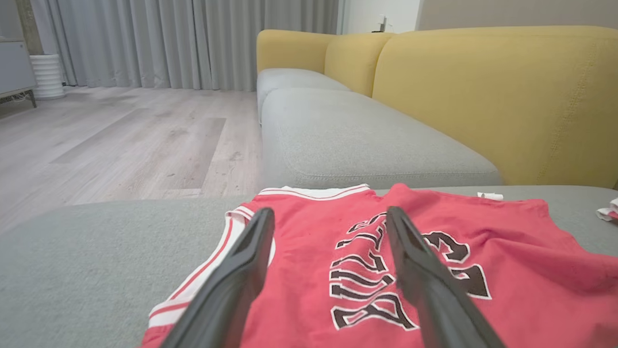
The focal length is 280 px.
[request] I need to know which of the spot at pixel x=204, y=22 and the spot at pixel x=527, y=290 is farther from the camera.
[reply] The spot at pixel x=204, y=22.
[request] What's the 3D distance the yellow backrest located at x=514, y=102 to the spot at pixel x=527, y=290? A rough figure will do.
[reply] ~644 mm.
[request] Estimate the camera's range to the yellow backrest located at x=514, y=102. A rough figure will do.
[reply] ~690 mm.
[request] How much distance lies between the spot at pixel x=390, y=142 and the spot at pixel x=93, y=233, point to point? A rough figure will do.
[reply] ~596 mm.
[request] Compute the norm of the vector from the spot at pixel x=552, y=347 to the spot at pixel x=474, y=84. A rough figure will do.
[reply] ~839 mm.
